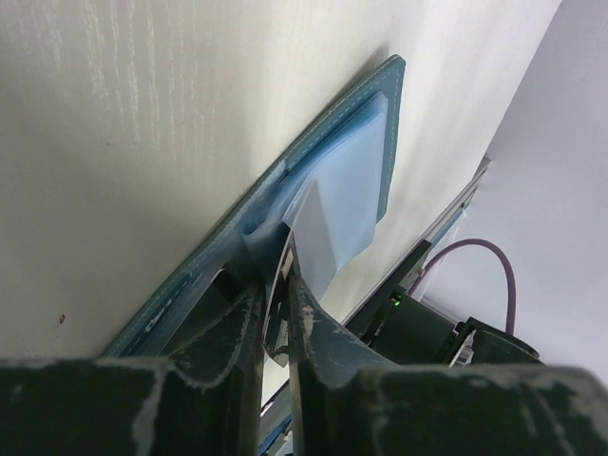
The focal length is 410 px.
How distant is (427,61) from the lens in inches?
7.28

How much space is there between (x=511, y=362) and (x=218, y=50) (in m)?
0.32

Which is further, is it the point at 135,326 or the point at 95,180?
the point at 135,326

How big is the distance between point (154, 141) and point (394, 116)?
0.12 meters

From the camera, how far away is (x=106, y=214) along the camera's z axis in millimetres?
79

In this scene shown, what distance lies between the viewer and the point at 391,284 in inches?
14.71

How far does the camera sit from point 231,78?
8.9cm

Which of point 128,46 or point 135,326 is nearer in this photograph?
point 128,46

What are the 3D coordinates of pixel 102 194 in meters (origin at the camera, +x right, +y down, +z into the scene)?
(-0.039, -0.006, 0.076)

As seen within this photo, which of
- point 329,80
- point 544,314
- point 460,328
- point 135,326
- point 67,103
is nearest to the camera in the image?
point 67,103

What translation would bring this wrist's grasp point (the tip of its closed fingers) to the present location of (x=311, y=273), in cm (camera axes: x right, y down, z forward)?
(1.4, 0.0, 2.3)

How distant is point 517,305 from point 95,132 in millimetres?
699

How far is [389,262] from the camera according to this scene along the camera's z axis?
347 millimetres

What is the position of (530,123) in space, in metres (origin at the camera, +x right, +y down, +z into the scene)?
(0.278, -0.128, 0.520)

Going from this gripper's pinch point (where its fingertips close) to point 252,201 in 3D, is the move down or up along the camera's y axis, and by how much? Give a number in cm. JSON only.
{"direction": "up", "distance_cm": 2.7}

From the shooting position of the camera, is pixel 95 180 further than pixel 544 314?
No

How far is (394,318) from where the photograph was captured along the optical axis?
1.180ft

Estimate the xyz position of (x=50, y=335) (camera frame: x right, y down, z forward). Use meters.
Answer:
(-0.053, 0.023, 0.082)

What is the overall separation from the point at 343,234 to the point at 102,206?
0.410 feet

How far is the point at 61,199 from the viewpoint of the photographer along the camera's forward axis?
6.9 cm

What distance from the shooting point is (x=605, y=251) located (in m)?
0.54

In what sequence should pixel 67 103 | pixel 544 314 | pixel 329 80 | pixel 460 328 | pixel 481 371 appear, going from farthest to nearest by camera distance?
1. pixel 544 314
2. pixel 460 328
3. pixel 329 80
4. pixel 67 103
5. pixel 481 371

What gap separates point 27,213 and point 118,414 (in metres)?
0.05

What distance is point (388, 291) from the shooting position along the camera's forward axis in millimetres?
368

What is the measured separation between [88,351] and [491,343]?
1.005 feet

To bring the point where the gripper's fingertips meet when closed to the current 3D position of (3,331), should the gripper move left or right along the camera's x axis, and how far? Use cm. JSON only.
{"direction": "left", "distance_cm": 4.5}

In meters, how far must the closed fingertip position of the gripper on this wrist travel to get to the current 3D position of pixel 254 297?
0.04
